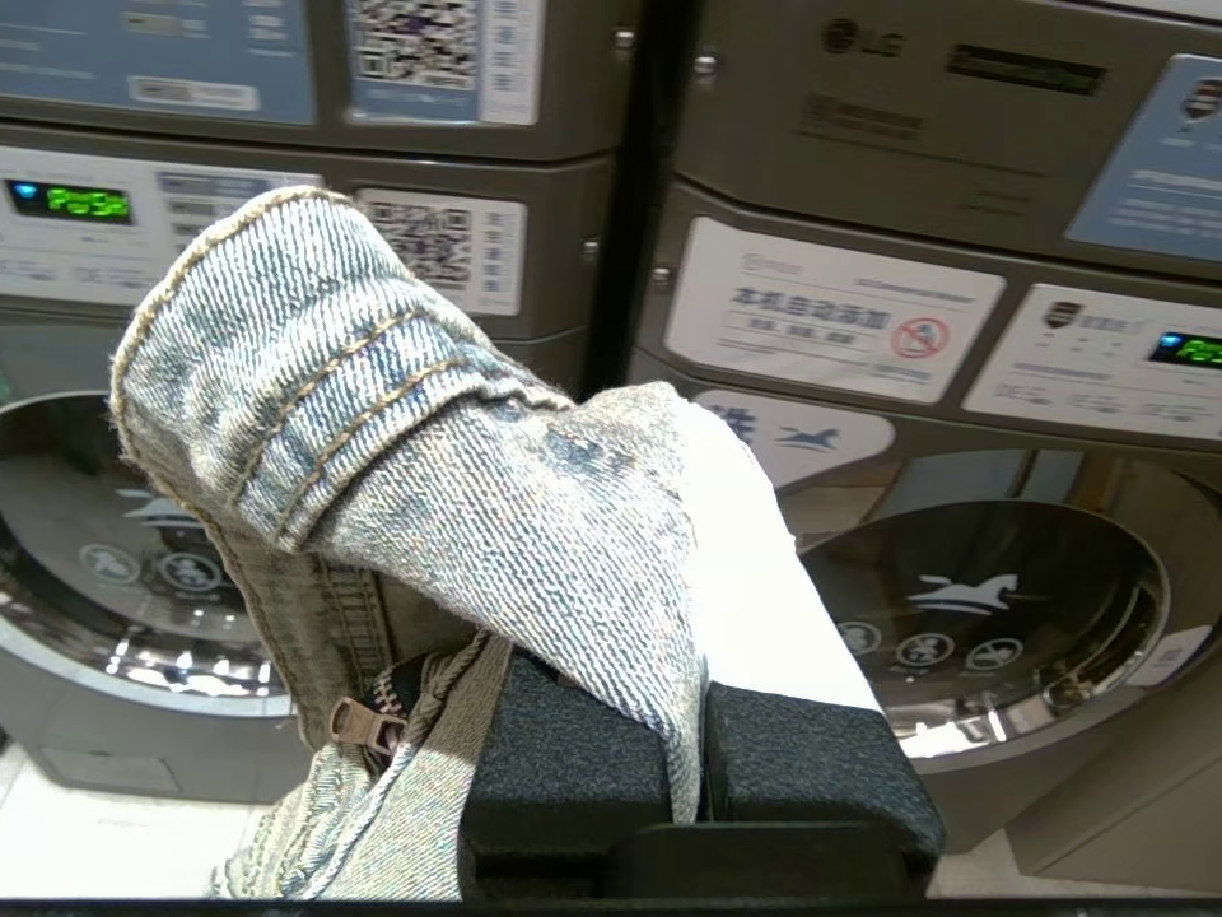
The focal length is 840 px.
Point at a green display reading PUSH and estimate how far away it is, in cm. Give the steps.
Pixel: (64, 201)
Opposite edges: (9, 196), (130, 208)
Size in the image = √((130 − 9)² + (208 − 196)²) = 122 px
Actual size ≈ 6.9 cm
Depth = focal length × actual size / size in the image = 840 × 6.9 / 122 = 47.5 cm
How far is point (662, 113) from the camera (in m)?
0.500
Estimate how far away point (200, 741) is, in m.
1.009
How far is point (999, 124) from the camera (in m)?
0.437
